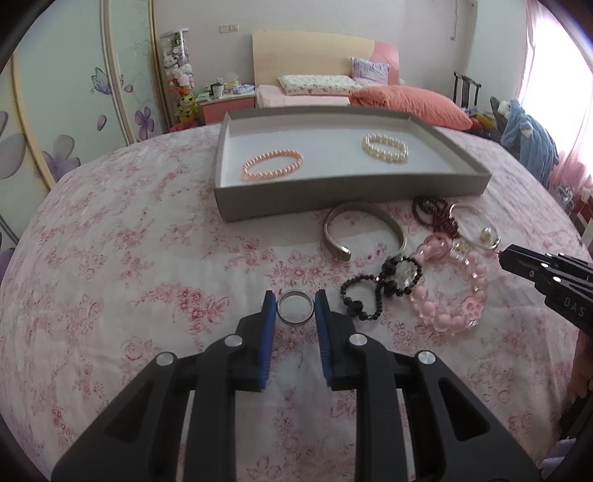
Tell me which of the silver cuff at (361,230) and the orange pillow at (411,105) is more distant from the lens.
orange pillow
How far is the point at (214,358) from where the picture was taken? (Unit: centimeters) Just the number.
6.2
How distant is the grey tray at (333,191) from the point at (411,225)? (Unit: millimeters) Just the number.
77
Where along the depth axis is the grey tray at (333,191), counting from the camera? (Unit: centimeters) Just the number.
17.9
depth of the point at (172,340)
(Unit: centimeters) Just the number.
11.6
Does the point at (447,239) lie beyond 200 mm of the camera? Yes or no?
No
